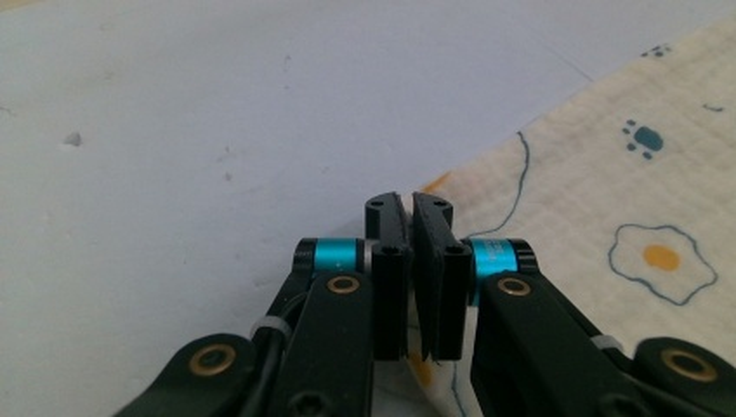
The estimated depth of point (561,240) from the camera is 12 centimeters.
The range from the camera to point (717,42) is 18 centimeters.
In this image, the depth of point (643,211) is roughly 13 centimeters.
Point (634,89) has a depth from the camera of 16 centimeters.
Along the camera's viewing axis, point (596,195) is 13 centimeters out.
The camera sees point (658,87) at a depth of 16 centimeters.
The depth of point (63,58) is 16 centimeters.
